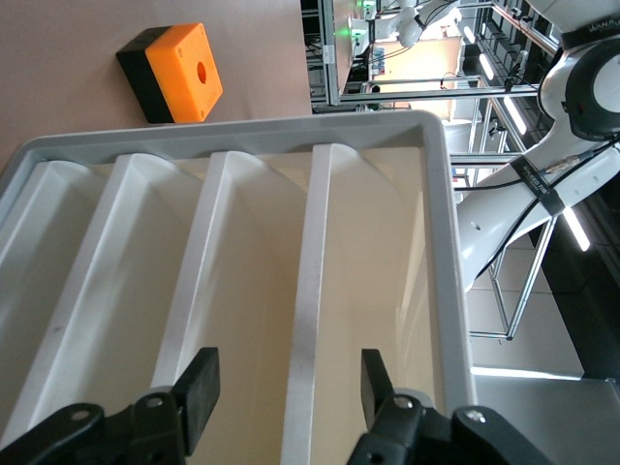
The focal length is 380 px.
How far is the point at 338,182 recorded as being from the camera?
241 mm

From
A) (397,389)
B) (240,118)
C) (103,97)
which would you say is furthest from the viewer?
(240,118)

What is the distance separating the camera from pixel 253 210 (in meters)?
0.253

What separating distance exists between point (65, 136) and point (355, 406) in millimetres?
268

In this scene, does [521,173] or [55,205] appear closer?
[55,205]

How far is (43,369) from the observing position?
0.620 feet

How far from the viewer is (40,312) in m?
0.236

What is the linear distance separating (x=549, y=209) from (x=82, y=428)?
23.35 inches

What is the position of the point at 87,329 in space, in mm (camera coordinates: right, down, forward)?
(-126, 52, 208)

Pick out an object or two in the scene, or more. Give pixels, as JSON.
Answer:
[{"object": "closed drawer", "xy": [373, 292]}]

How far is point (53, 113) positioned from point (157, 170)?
0.112 m

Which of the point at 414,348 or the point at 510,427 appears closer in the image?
the point at 510,427

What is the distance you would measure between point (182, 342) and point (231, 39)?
563mm

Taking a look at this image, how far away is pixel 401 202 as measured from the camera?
24.5 centimetres

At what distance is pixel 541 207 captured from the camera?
0.534 meters

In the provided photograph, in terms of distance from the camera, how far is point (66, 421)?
0.101 m

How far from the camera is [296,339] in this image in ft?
0.572

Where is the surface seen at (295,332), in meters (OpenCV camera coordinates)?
(-0.008, 0.045, 0.176)
